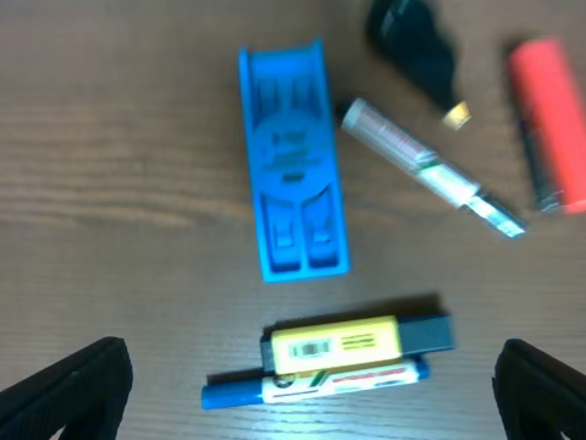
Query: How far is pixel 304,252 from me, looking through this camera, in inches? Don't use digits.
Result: Nine inches
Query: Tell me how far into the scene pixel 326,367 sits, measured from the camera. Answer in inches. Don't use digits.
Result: Nine inches
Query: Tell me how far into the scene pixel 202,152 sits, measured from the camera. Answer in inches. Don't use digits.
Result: Eleven inches
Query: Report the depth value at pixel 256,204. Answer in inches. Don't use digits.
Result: Nine inches
